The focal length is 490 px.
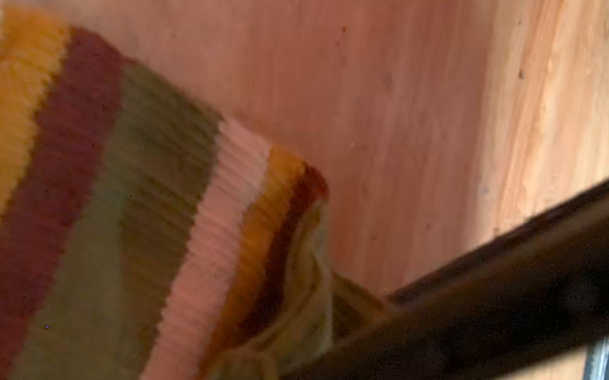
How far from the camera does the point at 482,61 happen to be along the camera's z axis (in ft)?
0.478

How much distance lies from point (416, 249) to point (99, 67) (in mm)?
84

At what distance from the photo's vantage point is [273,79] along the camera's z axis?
0.105 metres

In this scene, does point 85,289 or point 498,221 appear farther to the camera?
point 498,221

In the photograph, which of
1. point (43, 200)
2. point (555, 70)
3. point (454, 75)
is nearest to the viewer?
point (43, 200)

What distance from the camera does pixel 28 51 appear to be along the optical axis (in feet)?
0.244

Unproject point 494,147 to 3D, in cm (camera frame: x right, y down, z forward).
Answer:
(5.5, -1.1, 14.8)

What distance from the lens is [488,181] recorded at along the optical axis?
146 millimetres

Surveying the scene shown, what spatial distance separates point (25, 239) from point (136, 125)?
2.5cm

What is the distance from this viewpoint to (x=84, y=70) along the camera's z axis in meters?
0.079

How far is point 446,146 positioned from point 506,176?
0.028 metres

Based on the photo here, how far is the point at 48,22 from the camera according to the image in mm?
77

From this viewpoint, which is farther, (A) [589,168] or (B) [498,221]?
(A) [589,168]

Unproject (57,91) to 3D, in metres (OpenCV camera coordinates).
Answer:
(-0.038, -0.014, 0.077)

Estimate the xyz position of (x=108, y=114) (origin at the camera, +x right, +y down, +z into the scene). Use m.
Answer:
(-0.032, -0.011, 0.081)

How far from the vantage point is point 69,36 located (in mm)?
78

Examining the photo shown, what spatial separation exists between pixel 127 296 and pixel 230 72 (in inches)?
1.76

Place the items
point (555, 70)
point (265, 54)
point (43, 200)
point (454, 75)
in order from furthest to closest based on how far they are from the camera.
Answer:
point (555, 70) → point (454, 75) → point (265, 54) → point (43, 200)

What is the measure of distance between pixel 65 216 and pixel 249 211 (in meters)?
0.033

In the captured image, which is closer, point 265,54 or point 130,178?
point 130,178

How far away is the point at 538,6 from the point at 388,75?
70 millimetres

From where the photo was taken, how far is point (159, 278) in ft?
0.276

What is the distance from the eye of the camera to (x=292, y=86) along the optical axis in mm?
108
